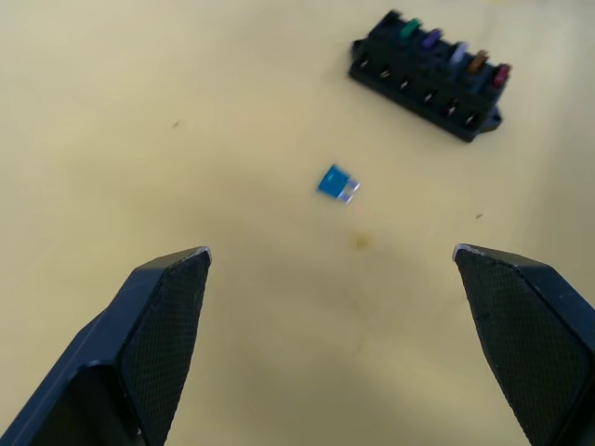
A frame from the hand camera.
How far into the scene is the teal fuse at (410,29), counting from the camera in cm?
Approximately 22.9cm.
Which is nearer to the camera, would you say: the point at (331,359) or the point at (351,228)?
It's the point at (331,359).
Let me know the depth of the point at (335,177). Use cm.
I'd say 19.8cm.
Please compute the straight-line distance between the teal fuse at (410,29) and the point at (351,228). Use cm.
Somewhere around 13.8cm.
